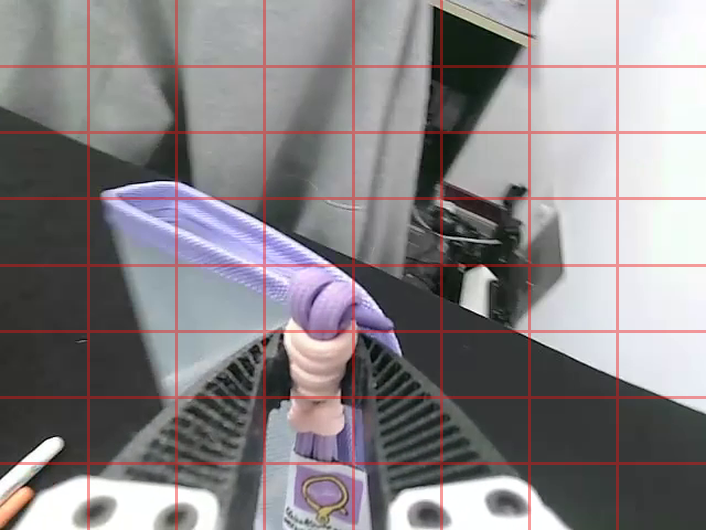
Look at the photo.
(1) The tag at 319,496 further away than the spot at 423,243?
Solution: no
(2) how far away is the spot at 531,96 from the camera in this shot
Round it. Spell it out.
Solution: one hundred sixty-two centimetres
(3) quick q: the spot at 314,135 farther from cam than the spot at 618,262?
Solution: no
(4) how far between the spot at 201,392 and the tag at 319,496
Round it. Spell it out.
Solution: six centimetres
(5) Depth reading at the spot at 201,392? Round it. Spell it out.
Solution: eleven centimetres
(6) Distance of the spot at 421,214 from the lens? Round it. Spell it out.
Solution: one hundred seventy-seven centimetres
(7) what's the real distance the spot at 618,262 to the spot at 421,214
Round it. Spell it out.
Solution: eighty-two centimetres
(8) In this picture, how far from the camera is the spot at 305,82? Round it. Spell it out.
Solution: sixty-seven centimetres
